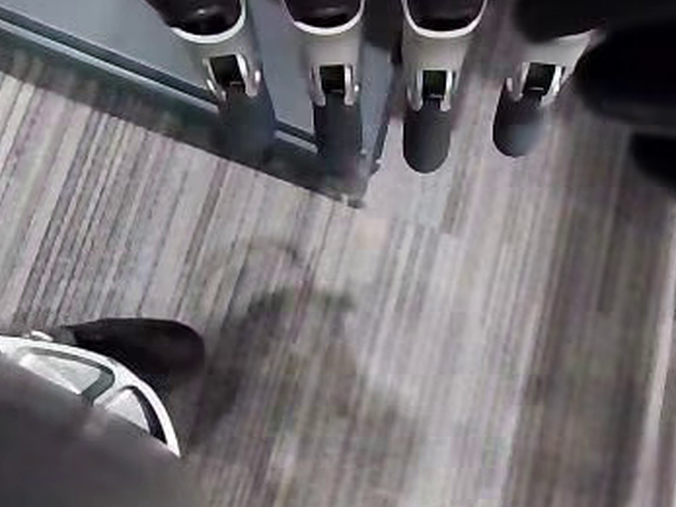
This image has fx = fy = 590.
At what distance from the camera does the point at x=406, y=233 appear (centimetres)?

~65.0 cm.

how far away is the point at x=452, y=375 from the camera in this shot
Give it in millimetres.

~638 mm.

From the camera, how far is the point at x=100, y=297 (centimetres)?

~57.4 cm.

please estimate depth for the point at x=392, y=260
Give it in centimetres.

~64.2 cm.

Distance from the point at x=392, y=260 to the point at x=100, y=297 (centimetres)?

~28.6 cm.

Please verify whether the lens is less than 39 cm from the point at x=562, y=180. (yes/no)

No.

